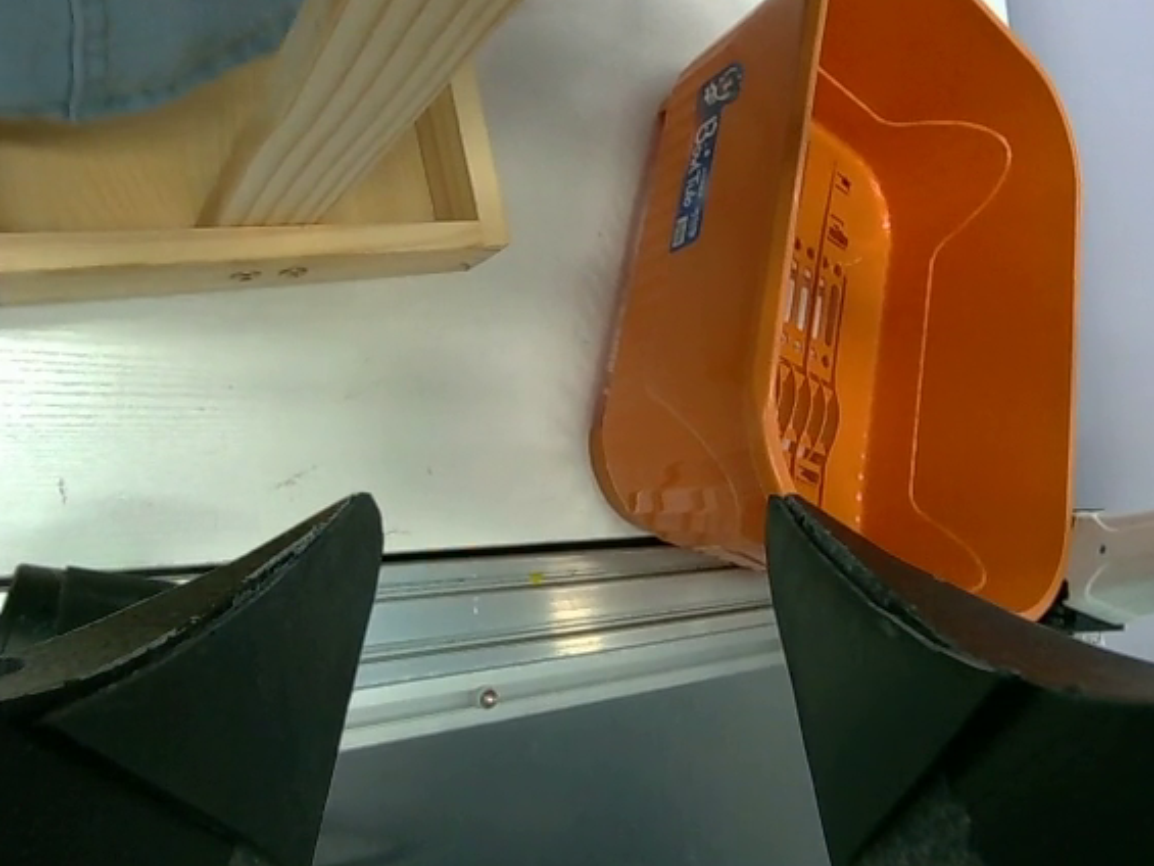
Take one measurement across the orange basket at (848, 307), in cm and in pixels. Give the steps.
Actual span: about 30.1 cm
Opposite edges: (640, 207), (1075, 290)
Span in the image = sqrt((1075 - 640)^2 + (290 - 207)^2) = 443 px
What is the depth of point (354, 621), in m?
0.14
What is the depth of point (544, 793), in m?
0.45
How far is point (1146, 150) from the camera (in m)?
0.83
